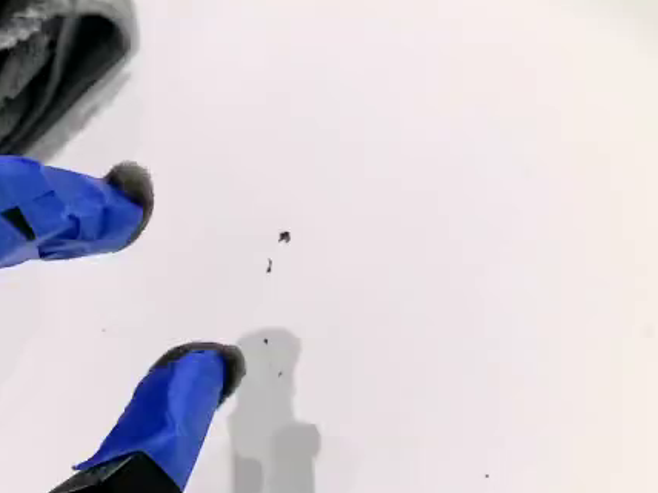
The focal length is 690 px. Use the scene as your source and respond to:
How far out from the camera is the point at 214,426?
0.571ft

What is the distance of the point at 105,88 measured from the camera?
0.263 metres

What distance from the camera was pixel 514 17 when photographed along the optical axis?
6.55 inches

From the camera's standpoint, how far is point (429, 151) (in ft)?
0.554

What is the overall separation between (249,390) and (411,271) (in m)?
0.051

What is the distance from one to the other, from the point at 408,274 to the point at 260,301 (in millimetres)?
43

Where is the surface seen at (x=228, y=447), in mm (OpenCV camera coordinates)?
(-25, 50, 169)

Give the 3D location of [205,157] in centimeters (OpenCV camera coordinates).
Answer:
(-3.8, -2.8, 21.5)

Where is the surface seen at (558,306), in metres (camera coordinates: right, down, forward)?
(0.044, 0.012, 0.138)

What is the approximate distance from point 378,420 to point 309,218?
0.191 ft

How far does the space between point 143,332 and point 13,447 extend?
63mm

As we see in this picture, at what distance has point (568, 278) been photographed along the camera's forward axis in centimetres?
13.9

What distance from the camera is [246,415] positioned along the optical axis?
17.0 centimetres

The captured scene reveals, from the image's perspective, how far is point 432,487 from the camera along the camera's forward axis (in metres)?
0.138

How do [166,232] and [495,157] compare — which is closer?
[495,157]

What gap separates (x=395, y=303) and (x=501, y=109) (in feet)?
0.160

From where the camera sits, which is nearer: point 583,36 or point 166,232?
point 583,36

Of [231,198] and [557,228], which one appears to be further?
[231,198]

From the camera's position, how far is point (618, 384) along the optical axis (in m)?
0.127

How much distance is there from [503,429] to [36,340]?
0.537 ft

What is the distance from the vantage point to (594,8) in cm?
15.4
